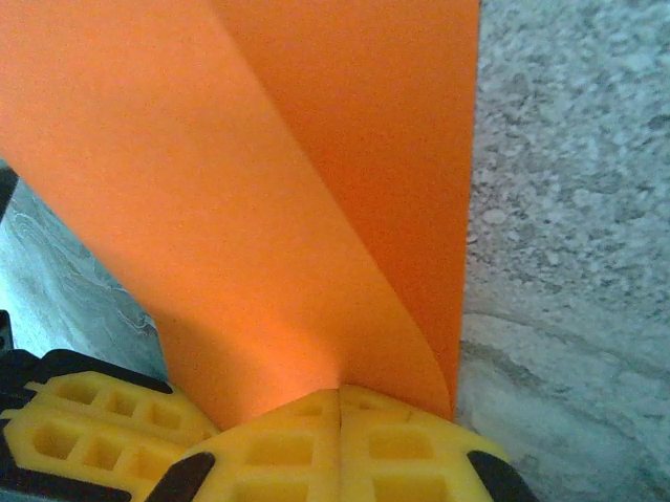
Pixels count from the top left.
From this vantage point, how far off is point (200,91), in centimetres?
8.5 centimeters.
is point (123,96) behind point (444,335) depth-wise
Yes.
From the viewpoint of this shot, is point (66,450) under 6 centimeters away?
No.
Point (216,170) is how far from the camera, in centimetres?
9.1 centimeters.
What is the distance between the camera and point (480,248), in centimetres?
6.8 centimeters.
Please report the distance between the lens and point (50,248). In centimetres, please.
17.7 centimeters.
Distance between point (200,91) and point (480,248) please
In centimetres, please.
6.4 centimeters.
